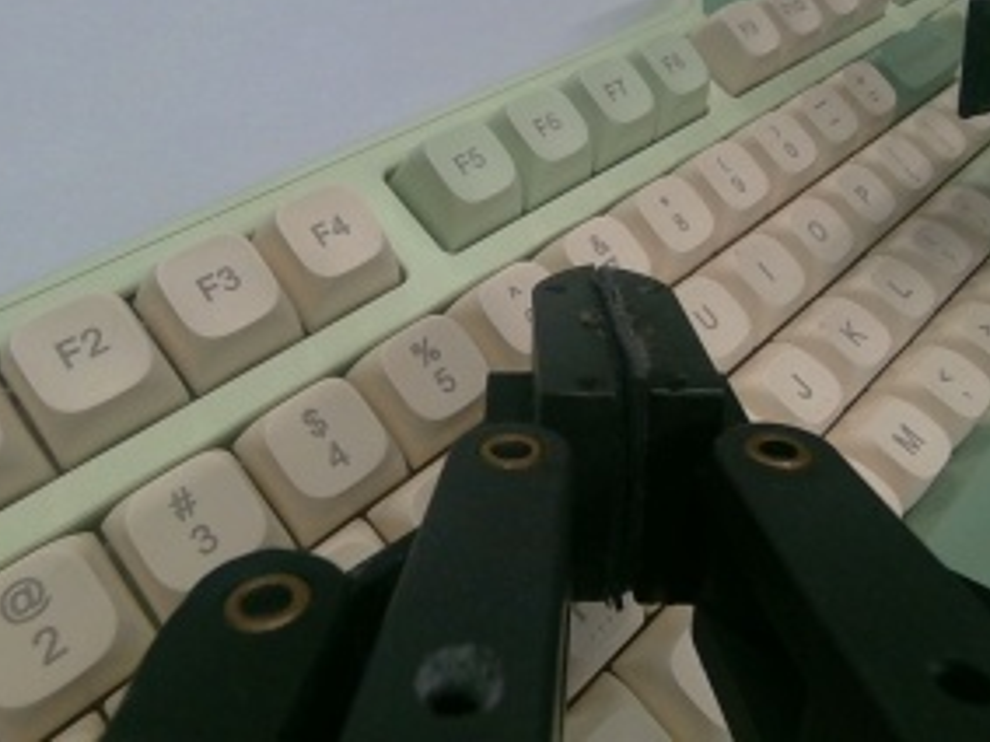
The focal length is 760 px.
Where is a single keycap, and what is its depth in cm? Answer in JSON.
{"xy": [428, 372], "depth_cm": 11.1}
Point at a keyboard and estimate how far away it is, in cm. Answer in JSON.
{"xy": [302, 278], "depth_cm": 11.2}
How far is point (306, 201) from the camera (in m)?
0.116
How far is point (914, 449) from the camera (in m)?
0.130
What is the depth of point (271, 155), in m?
0.172
